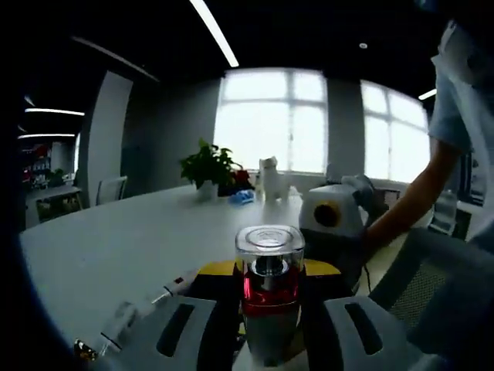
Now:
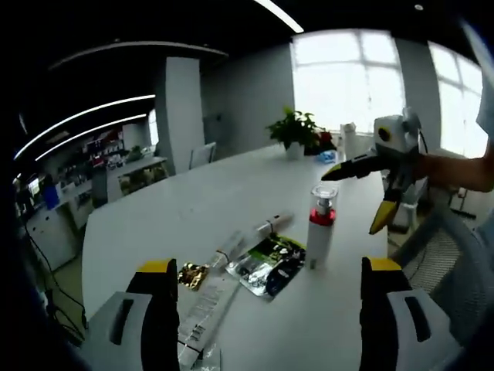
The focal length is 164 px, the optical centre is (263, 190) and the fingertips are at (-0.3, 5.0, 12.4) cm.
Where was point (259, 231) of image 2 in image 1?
[155, 304]
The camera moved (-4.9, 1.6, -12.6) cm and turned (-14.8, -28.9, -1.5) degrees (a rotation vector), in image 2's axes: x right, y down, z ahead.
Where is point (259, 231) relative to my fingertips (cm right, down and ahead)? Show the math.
In image 1: (155, 304)
Lens distortion: too large to triangulate
Depth ≈ 38.1 cm
Right of the camera ≈ -0.9 cm
Down from the camera ≈ 9.8 cm
From the fingertips = (right, down, depth) − fingertips = (-0.9, 9.8, 38.1) − (-0.3, 5.0, 12.4) = (-0.6, 4.8, 25.7) cm
Between the fingers? no
